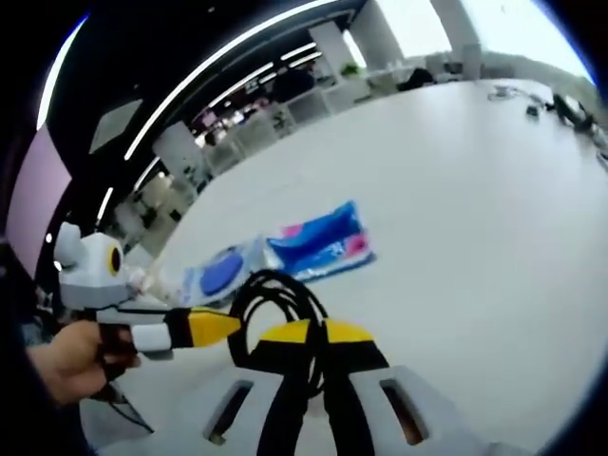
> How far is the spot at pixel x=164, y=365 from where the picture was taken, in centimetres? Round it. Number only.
23
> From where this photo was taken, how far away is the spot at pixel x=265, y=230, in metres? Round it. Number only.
0.37
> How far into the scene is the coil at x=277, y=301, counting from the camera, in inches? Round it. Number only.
6
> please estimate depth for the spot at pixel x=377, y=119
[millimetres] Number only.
559
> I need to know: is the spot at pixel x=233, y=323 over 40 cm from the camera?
no
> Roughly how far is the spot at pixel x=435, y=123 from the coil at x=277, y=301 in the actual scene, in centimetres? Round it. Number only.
52
